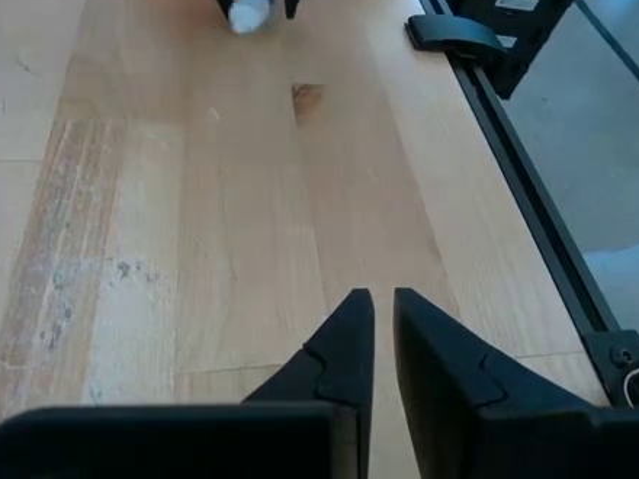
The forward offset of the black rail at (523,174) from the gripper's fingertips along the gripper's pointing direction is 12 centimetres.
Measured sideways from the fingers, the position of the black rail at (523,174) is 8 centimetres right.
